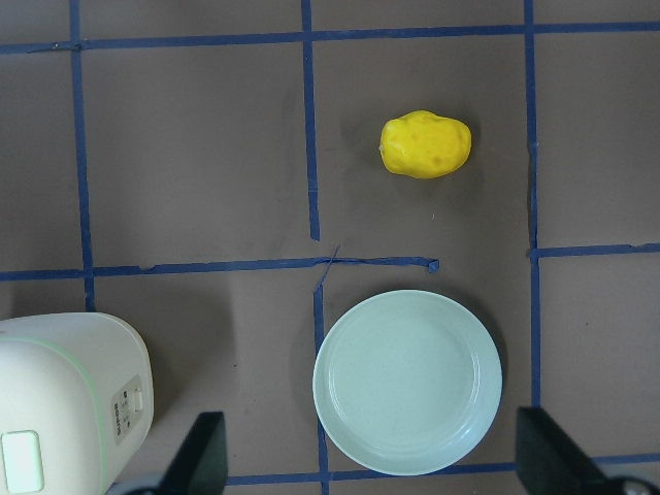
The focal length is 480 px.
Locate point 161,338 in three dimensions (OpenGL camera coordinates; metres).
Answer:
(-0.186, -0.099, -0.523)

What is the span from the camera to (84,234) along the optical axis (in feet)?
1.692

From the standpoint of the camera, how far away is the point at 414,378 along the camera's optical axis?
524mm

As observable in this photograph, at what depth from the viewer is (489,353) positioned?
0.515 metres

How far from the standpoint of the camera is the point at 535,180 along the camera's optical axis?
521 millimetres

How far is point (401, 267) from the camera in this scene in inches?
20.63

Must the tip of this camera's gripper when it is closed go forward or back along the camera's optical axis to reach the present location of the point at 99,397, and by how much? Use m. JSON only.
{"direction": "forward", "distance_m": 0.216}

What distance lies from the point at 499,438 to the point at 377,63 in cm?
43.3

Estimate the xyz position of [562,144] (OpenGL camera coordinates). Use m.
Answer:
(0.249, 0.111, -0.519)

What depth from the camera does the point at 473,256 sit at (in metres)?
0.524

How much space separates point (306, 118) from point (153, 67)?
0.170m

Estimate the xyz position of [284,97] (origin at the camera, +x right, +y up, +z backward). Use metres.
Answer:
(-0.051, 0.160, -0.511)

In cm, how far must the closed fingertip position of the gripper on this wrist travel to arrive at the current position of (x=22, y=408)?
29.5

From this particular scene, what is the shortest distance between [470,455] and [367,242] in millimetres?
265

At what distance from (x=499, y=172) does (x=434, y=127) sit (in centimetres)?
10.6

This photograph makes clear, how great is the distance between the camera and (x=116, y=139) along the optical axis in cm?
51.0

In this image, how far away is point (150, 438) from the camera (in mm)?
528

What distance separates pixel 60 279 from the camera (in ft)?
1.699

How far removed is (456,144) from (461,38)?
132mm

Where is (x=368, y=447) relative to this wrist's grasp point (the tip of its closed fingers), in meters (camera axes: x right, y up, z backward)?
(0.028, -0.160, -0.362)

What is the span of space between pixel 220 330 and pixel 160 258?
101 mm

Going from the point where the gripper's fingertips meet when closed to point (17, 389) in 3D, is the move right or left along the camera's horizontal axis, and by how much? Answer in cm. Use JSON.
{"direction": "left", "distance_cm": 23.4}
